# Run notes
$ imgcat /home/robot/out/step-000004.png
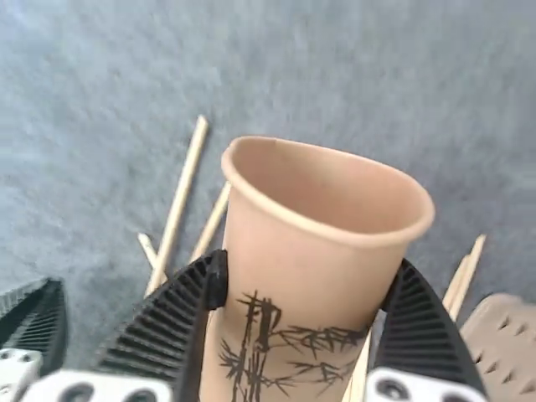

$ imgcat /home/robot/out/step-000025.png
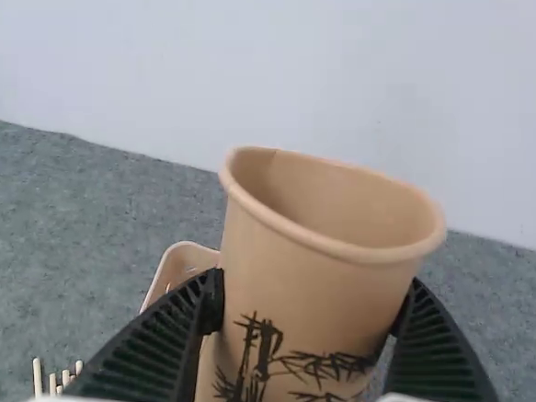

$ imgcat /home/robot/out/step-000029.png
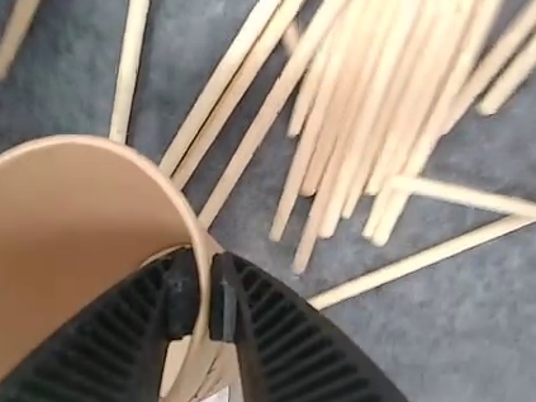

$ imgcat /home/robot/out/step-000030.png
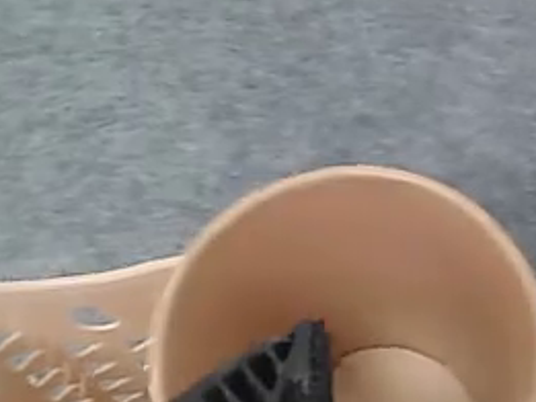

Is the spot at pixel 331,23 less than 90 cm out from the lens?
yes

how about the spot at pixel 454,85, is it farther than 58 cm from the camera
no

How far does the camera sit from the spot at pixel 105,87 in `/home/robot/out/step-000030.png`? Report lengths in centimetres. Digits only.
45.9

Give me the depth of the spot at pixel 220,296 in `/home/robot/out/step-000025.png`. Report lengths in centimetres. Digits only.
11.4

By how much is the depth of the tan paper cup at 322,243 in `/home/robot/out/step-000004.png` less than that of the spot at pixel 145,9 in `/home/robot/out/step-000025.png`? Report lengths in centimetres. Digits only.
34.4

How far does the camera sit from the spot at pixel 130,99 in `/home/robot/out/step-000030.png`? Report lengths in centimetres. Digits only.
45.4

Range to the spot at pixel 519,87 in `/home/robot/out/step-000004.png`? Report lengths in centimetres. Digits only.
26.9

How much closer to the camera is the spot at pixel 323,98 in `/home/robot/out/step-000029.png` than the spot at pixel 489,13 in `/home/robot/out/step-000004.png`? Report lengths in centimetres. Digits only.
8.1

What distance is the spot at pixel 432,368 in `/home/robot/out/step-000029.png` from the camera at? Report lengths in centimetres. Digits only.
26.7

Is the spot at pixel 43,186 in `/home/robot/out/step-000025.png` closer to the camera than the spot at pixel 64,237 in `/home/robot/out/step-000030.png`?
no

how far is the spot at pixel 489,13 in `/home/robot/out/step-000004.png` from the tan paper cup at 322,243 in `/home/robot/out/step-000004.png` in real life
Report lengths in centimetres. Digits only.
27.5

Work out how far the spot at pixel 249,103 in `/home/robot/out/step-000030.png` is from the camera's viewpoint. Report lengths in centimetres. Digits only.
44.4

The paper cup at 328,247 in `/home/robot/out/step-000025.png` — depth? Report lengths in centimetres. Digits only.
9.0

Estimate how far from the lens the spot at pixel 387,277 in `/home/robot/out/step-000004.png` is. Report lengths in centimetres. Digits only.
10.6

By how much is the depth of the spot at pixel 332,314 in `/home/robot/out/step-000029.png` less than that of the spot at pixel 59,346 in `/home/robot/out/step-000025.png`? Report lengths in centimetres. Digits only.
13.7

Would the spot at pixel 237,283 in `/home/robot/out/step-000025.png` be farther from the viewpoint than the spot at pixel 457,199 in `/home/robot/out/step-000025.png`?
no

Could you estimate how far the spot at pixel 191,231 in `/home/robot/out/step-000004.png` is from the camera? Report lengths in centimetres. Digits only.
26.2

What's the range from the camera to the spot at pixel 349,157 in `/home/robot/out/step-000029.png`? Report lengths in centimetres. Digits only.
20.7

